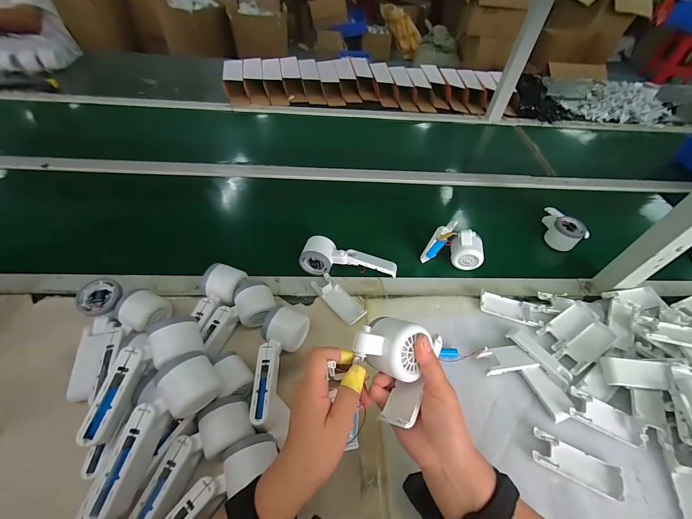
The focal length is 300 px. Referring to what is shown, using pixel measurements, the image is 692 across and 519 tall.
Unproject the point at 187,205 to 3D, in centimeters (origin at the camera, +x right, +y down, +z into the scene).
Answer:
(-63.3, -21.6, 119.8)

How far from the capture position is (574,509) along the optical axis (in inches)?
14.00

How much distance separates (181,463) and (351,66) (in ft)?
3.700

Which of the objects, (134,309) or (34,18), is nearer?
(134,309)

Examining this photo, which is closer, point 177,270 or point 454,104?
point 454,104

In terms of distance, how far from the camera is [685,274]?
0.642 m

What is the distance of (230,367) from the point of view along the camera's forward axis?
39.2 centimetres

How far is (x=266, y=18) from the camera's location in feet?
6.311

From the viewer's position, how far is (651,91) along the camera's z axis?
3.393 feet

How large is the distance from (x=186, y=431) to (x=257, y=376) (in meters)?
0.097

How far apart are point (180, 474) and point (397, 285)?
399 millimetres

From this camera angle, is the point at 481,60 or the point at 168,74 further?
the point at 481,60

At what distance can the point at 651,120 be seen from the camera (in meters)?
0.971

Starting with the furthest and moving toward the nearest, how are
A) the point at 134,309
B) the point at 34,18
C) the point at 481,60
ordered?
the point at 481,60, the point at 34,18, the point at 134,309

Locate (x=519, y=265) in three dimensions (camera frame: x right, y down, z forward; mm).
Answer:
(406, 13, 703)

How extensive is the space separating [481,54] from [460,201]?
2188mm

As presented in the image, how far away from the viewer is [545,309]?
1.694 feet

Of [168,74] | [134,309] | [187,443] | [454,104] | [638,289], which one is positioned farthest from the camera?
[168,74]

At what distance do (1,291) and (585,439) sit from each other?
90.0cm

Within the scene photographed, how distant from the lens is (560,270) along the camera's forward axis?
0.635 meters

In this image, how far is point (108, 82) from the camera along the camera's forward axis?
4.746 feet

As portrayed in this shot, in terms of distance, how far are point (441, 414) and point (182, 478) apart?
29.4cm

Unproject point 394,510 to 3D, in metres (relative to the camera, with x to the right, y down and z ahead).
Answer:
(0.056, 0.294, 0.351)
